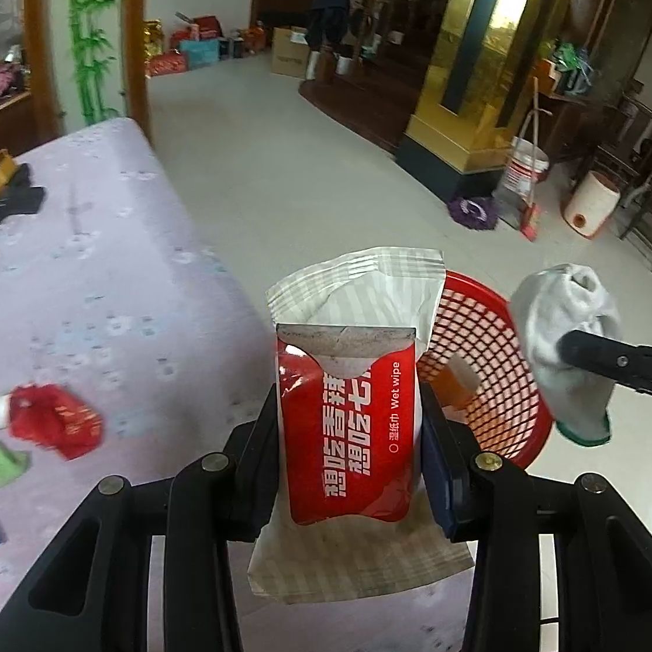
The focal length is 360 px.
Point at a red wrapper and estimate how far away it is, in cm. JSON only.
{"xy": [346, 429], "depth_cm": 9.1}
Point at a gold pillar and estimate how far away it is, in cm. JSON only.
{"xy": [469, 136], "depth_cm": 162.7}
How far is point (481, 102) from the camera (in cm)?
148.4
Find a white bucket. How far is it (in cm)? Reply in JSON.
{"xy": [593, 202], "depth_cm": 190.6}
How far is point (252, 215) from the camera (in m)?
1.563
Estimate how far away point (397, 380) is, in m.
0.094
